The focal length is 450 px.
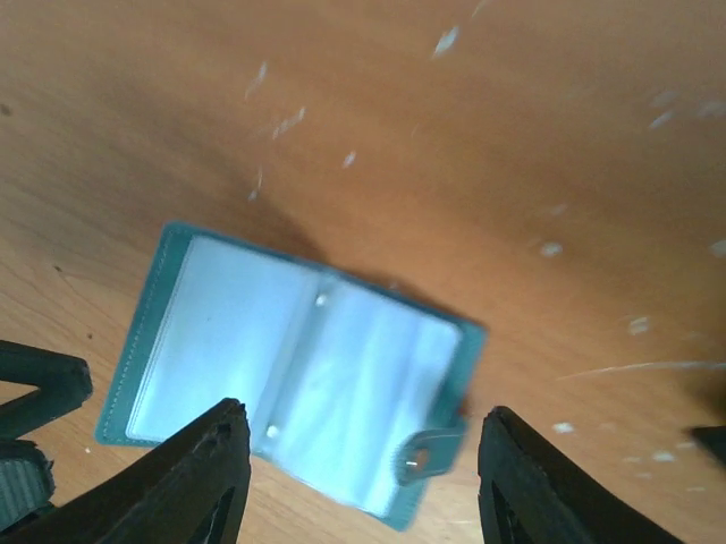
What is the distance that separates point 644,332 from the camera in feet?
0.623

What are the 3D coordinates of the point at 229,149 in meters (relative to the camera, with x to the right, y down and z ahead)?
(-0.070, -0.064, 0.233)

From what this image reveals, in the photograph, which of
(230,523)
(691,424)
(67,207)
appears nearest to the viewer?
(230,523)

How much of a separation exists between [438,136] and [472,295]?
7.6 cm

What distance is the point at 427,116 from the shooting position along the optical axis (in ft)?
0.691

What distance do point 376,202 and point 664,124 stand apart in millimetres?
130

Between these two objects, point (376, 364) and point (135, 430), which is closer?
point (376, 364)

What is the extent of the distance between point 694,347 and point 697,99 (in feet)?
0.345

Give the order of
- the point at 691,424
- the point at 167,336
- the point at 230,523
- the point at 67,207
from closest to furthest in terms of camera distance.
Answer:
the point at 230,523 < the point at 691,424 < the point at 167,336 < the point at 67,207

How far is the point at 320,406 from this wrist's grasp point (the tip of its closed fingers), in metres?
0.116

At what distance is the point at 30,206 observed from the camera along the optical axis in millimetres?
260

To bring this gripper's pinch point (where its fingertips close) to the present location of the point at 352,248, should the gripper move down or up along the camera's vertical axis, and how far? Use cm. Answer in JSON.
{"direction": "up", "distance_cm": 4.3}

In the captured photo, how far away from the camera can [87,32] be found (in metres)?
0.252

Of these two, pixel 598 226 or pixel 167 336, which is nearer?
pixel 598 226

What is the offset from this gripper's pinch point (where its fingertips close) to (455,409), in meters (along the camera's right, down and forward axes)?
(0.041, 0.032, 0.107)

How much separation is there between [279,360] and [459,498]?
0.106m

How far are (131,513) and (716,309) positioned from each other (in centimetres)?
22.0

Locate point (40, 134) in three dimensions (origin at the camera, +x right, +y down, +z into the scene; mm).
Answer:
(-190, -80, 259)

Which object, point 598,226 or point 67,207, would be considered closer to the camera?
point 598,226

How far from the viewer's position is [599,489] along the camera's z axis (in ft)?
0.195

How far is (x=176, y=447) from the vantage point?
0.224 ft

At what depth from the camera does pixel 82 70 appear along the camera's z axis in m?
0.253

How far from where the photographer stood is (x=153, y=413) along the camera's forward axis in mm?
225

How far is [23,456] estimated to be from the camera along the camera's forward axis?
0.341 ft

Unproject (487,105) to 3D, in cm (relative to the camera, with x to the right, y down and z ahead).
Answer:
(5.8, -7.6, 20.5)

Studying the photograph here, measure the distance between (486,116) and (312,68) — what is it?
3.53 inches

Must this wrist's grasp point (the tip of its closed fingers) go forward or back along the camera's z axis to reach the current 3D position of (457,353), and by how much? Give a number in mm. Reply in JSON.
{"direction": "forward", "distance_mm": 104}
